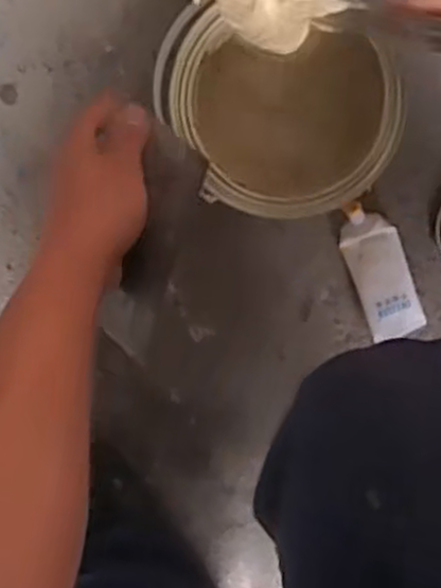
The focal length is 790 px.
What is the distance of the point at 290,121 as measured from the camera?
0.654 meters

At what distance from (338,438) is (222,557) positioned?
1.189ft

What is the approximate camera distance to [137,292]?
489 mm

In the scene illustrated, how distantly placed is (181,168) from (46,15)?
0.308 metres

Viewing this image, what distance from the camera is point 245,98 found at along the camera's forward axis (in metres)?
0.659

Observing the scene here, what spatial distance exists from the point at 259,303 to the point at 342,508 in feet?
0.982

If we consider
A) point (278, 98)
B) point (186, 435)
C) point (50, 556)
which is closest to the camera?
point (50, 556)

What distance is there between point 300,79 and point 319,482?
34.6cm

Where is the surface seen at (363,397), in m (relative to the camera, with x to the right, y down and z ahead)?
(0.076, 0.055, 0.426)

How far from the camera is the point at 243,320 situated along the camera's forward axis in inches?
27.96

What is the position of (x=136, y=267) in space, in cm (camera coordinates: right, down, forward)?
(-5.2, -1.6, 48.7)

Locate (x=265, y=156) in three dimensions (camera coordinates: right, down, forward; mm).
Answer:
(37, -114, 659)

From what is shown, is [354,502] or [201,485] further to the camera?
[201,485]

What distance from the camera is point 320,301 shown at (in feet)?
2.291

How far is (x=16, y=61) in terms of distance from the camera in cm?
68.8

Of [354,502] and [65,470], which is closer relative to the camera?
[65,470]

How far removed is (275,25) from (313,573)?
299mm

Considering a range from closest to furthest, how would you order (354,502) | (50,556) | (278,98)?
(50,556)
(354,502)
(278,98)

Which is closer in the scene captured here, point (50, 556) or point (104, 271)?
point (50, 556)

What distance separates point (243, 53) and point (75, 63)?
14.9 cm

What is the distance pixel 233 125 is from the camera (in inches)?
25.96

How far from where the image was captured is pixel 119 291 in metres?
0.505

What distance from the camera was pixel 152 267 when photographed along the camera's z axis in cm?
48.1
